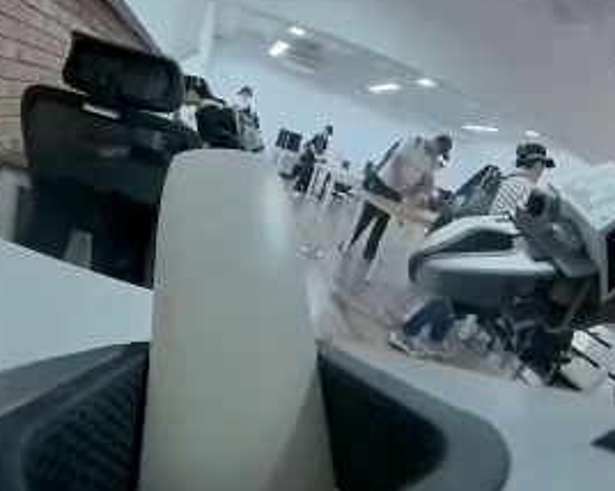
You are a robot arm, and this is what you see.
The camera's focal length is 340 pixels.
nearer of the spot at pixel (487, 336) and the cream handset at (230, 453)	cream handset at (230, 453)
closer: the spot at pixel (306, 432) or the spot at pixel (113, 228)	spot at pixel (306, 432)
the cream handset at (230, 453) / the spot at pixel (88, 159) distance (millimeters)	923
